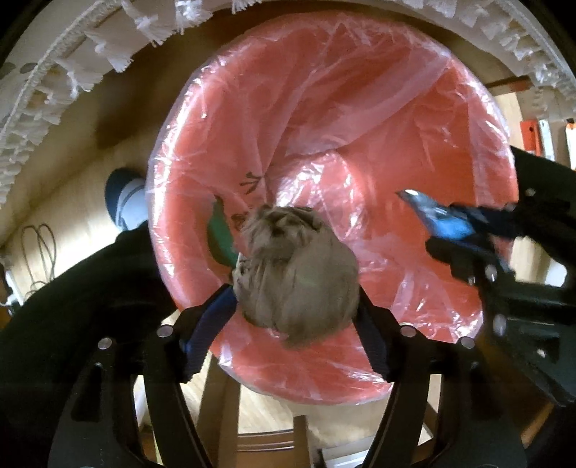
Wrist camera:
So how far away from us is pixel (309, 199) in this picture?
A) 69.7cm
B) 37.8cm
B
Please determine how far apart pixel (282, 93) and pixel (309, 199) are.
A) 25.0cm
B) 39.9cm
A
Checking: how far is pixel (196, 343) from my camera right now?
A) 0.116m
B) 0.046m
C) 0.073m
C
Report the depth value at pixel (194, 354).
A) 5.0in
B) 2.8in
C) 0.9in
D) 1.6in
B
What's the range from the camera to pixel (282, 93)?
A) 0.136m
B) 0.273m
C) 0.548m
A
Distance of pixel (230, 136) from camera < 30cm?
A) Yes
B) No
A
